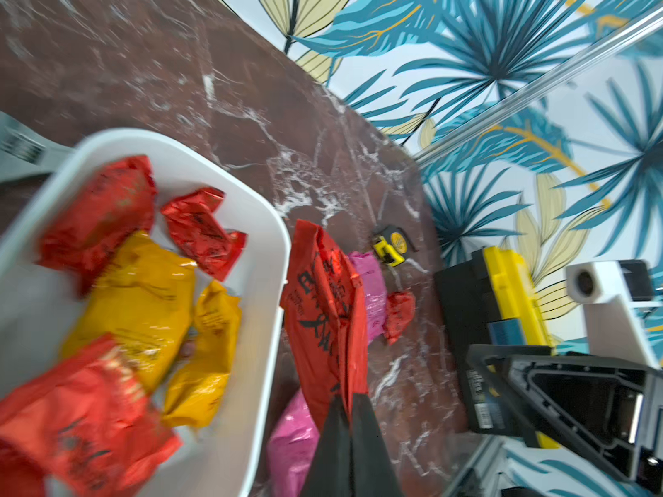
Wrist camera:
The estimated depth of point <162, 177> from the camera is 23.9 centimeters.
The real-world distance between point <92, 261> and point <652, 408> is approximately 36.3 centimeters.
Out of point <419, 472> and point <652, 408>, the one further from the camera is point <419, 472>.
Of point <374, 266> and point <113, 227>, the one with the larger depth is point <374, 266>.
From where the picture was taken, point <92, 261> is about 19.5 centimeters away.
Relative to the camera, point <251, 122> sits at a depth of 38.7 centimeters.
The estimated distance from point <162, 177> to point <419, 472> is 49.1 centimeters.
